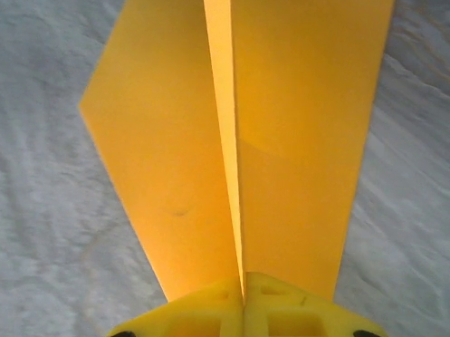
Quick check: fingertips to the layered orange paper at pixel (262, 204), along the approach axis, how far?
21 millimetres.
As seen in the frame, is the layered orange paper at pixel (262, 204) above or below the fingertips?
Above.
